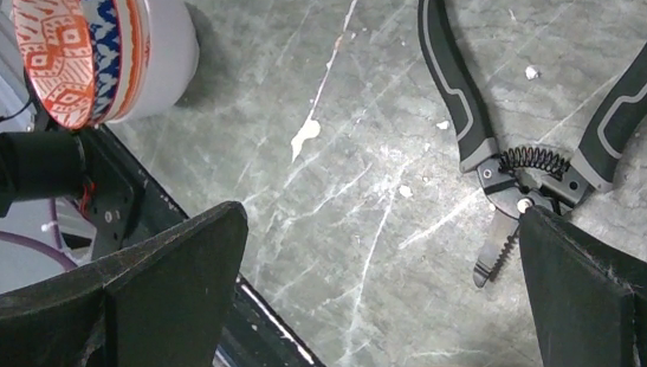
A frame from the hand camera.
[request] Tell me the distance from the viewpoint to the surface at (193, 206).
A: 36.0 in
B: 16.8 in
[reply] B
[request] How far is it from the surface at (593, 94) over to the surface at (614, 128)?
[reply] 0.9 in.
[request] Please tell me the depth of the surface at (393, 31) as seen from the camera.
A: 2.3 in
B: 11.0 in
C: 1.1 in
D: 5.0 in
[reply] B
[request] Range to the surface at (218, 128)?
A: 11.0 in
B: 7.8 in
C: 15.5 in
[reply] C
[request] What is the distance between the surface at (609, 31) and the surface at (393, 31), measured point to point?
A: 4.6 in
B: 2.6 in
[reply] A
